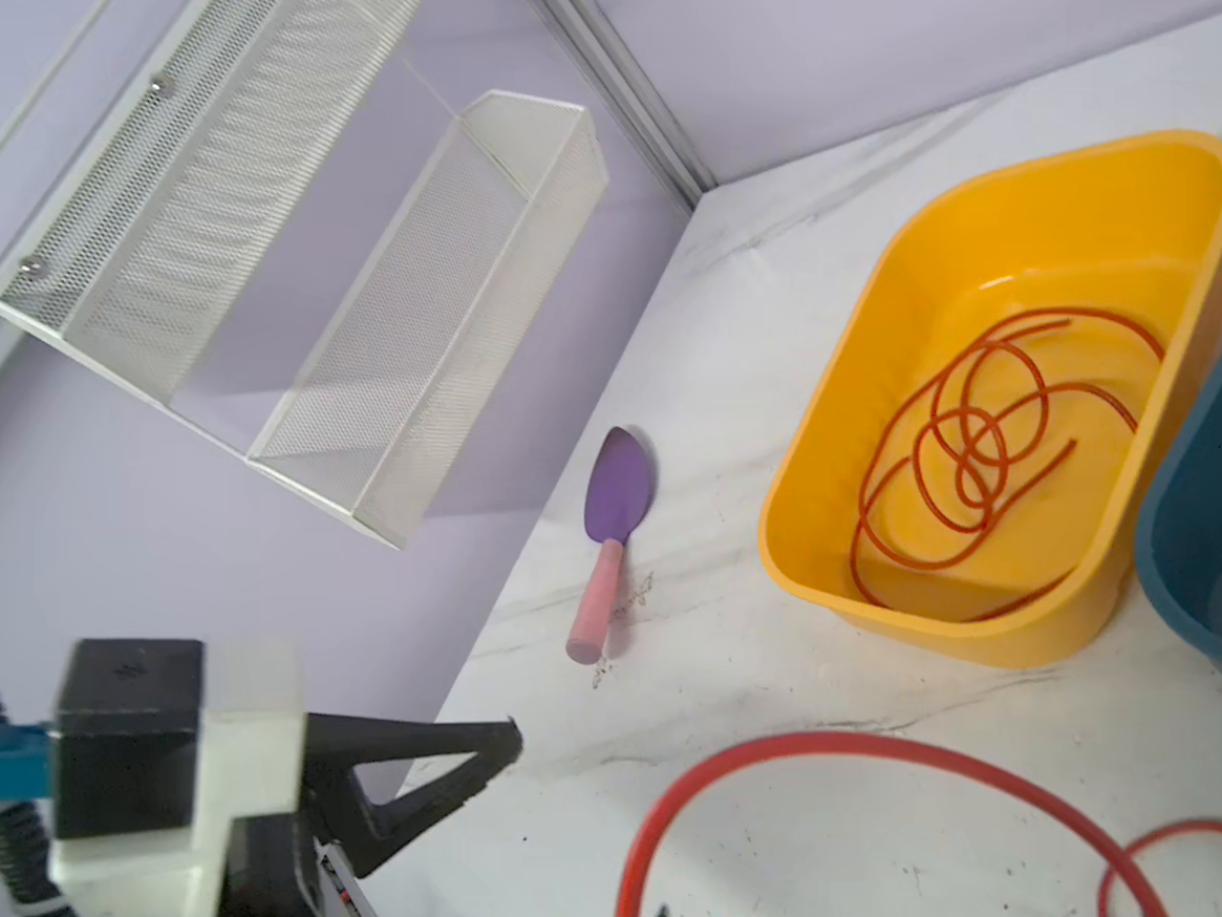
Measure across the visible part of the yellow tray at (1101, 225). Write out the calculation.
Actual size ≈ 25.0 cm
Opposite edges: (906, 640), (1101, 145)
Size in pixels = sqrt((1101 - 906)^2 + (640 - 145)^2) = 532 px
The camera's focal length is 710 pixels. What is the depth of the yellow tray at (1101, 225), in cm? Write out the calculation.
Depth = focal length * actual size / size in pixels = 710 * 25.0 / 532 = 33.4 cm
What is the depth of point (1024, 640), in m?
0.278
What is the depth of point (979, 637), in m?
0.273
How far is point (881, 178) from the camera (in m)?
0.549
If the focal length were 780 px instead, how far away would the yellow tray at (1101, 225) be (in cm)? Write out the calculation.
Depth = focal length * actual size / size in pixels = 780 * 25.0 / 532 = 36.7 cm
